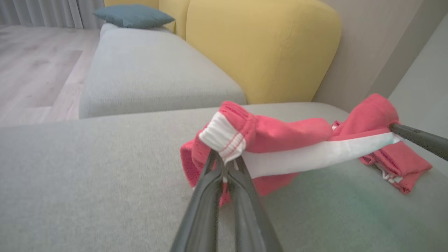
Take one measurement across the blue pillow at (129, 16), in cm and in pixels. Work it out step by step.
Real size ~ 57.9 cm
Edge pixels: (97, 16), (170, 16)
Size in the image = 170 - 97 = 73 px
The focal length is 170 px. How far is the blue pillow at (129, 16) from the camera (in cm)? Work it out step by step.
Depth = focal length * real size / size in the image = 170 * 57.9 / 73 = 134.8 cm
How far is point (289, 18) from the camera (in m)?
0.540
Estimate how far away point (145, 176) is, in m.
0.233
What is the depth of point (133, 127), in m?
0.322
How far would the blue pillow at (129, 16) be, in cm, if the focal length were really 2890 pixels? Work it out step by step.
Depth = focal length * real size / size in the image = 2890 * 57.9 / 73 = 2292.2 cm
